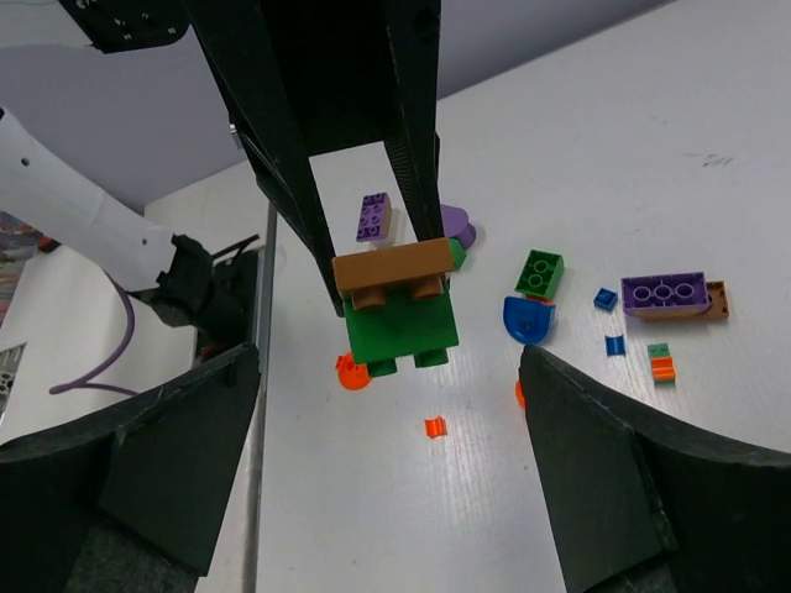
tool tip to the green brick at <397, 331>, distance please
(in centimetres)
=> 1.2
